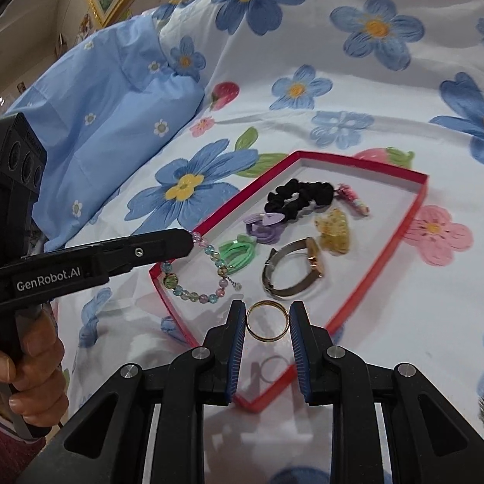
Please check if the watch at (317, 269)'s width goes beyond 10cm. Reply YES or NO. NO
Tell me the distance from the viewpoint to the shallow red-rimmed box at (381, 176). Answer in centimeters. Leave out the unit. 26.8
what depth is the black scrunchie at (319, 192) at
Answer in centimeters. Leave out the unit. 27.2
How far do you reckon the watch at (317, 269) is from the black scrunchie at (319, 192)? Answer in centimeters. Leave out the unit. 10.9
